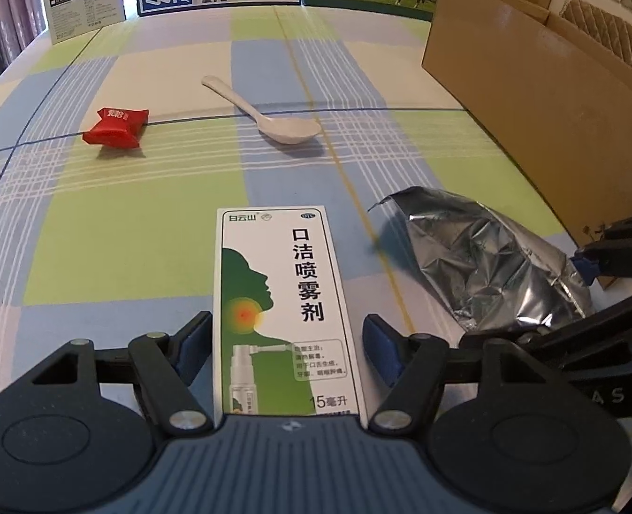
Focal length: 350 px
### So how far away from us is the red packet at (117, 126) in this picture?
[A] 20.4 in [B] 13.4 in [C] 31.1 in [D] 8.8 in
[D] 8.8 in

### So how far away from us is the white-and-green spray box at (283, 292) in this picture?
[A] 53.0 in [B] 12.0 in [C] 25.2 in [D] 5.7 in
[D] 5.7 in

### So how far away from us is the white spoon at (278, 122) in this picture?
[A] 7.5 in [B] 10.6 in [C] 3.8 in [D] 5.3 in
[B] 10.6 in

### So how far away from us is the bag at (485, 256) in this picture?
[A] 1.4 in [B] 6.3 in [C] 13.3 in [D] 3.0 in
[B] 6.3 in

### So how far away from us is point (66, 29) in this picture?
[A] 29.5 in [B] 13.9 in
[B] 13.9 in

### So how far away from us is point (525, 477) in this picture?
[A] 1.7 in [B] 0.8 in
[A] 1.7 in

